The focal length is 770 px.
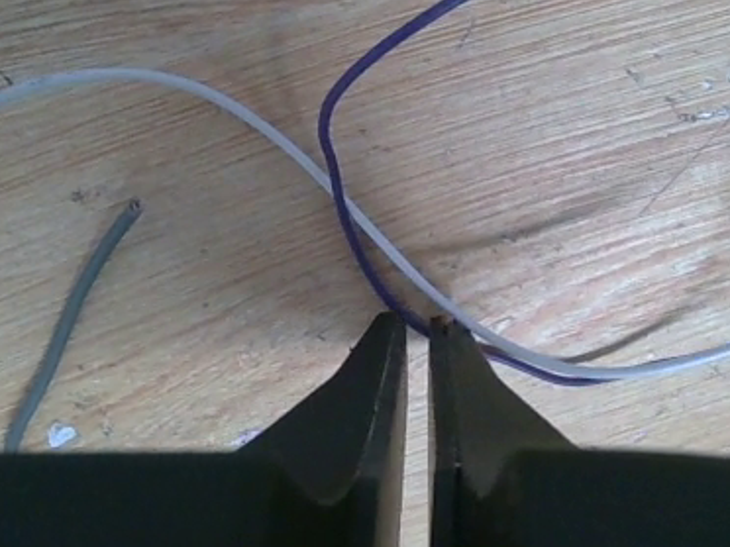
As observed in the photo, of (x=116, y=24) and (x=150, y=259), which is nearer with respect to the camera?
(x=116, y=24)

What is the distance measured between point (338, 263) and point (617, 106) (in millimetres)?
59

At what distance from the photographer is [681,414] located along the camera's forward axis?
16.6 cm

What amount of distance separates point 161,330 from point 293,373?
28 millimetres

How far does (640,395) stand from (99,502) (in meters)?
0.149

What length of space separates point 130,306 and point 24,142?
0.036 m

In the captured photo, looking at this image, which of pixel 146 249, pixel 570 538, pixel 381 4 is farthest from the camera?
pixel 146 249

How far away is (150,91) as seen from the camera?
0.432ft

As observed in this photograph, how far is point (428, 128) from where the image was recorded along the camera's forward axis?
0.135 meters

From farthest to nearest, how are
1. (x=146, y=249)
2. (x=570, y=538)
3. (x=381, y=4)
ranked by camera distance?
(x=146, y=249) → (x=381, y=4) → (x=570, y=538)

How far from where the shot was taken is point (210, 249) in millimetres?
146

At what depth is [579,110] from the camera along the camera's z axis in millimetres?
133

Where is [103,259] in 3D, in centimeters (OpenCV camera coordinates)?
(-4.8, -0.3, 14.3)

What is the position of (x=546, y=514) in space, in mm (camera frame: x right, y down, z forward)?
(9, 12, 37)

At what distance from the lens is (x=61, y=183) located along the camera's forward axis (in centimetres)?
14.0

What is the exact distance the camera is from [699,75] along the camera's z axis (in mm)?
130

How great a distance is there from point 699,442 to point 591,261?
56mm

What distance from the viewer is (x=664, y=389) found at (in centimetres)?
16.3

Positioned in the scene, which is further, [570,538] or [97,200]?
[97,200]

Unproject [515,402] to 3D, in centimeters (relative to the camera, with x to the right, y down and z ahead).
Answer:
(1.9, 1.6, 9.7)

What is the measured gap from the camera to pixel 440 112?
0.438 feet

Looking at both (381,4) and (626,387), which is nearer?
(381,4)
